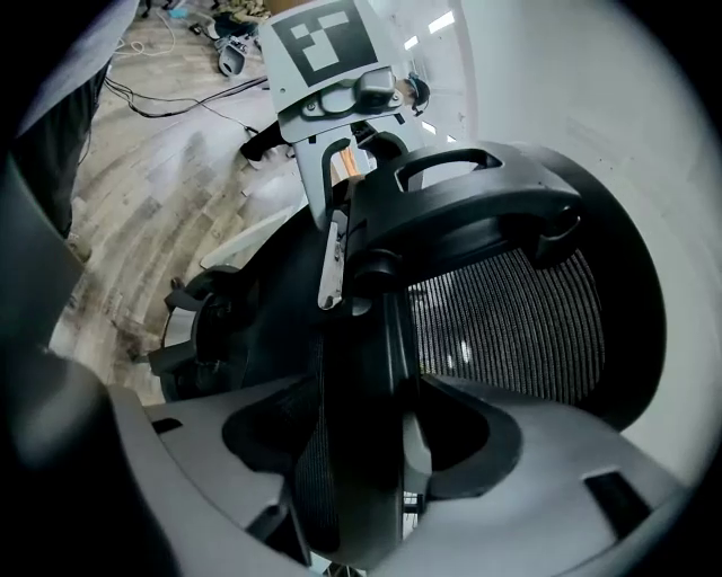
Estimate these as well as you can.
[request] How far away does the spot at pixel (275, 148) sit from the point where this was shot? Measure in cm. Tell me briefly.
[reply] The camera sees the spot at pixel (275, 148) at a depth of 190.7 cm.
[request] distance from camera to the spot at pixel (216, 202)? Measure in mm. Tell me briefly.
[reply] The estimated depth of the spot at pixel (216, 202) from the camera is 1097 mm.
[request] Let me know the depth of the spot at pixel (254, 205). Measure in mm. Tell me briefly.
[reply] The depth of the spot at pixel (254, 205) is 1531 mm.
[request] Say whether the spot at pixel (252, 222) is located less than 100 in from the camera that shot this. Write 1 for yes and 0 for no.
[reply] 1
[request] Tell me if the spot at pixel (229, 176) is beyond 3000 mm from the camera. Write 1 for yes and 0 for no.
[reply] 0
